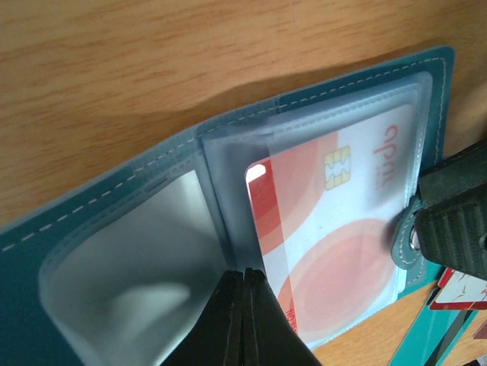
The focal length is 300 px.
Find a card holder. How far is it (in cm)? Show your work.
Position in the image: (122, 259)
Endpoints: (186, 130), (261, 268)
Apparent size = √((261 − 186)² + (268 − 130)²) = 157 px
True size ≈ 4.5 cm
Depth = focal length × true size / apparent size = 300 × 4.5 / 157 = 8.6 cm
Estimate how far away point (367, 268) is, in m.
0.10
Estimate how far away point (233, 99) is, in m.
0.08
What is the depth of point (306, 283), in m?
0.10
